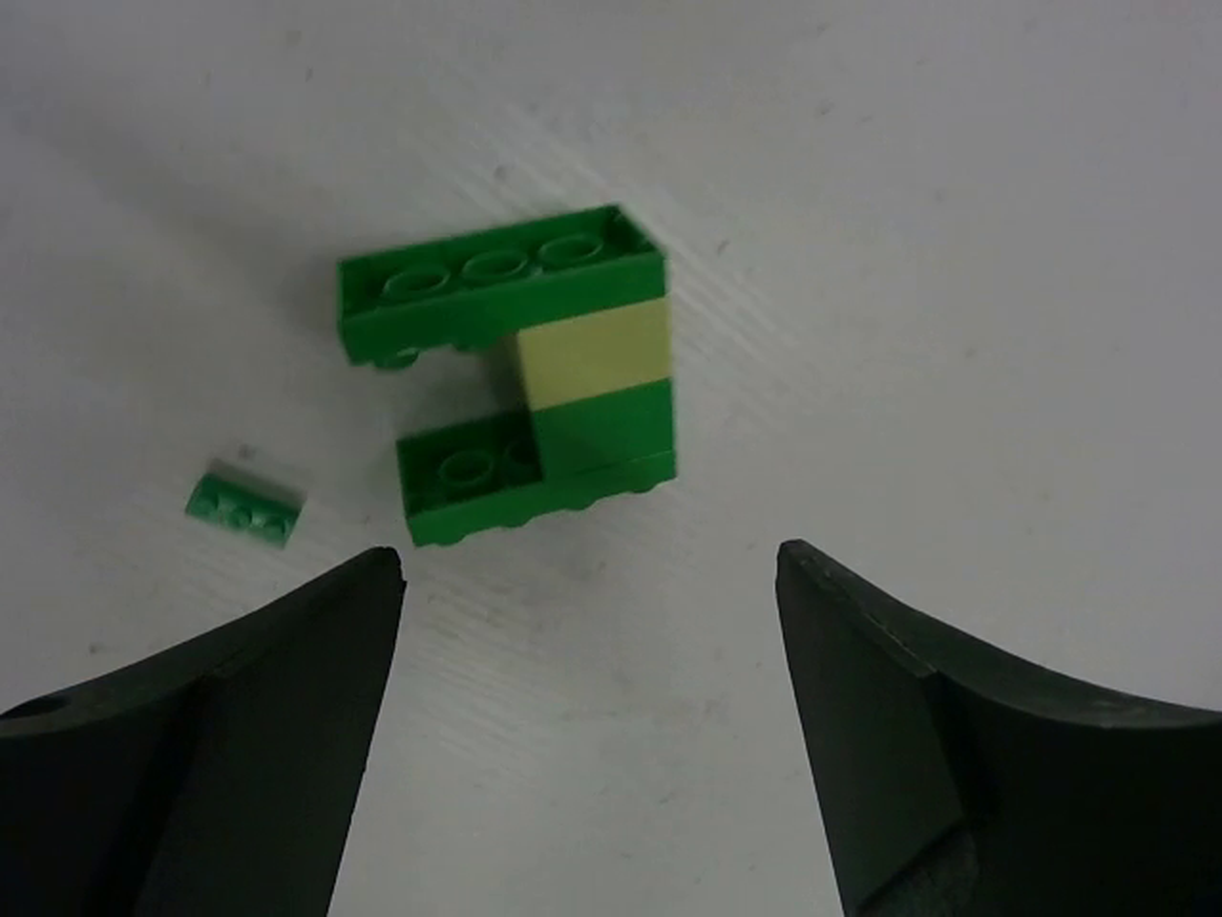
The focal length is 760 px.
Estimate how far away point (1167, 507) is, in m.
0.268
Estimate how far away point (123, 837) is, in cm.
6.6
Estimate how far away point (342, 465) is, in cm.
19.0
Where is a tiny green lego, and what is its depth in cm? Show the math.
Location: (247, 509)
Edges: (194, 491), (292, 526)
Apparent size = √((292 − 194)² + (526 − 491)²) = 104 px
Real size ≈ 2.3 cm
Distance from the camera = focal length × real size ÷ apparent size = 760 × 2.3 ÷ 104 = 16.8 cm
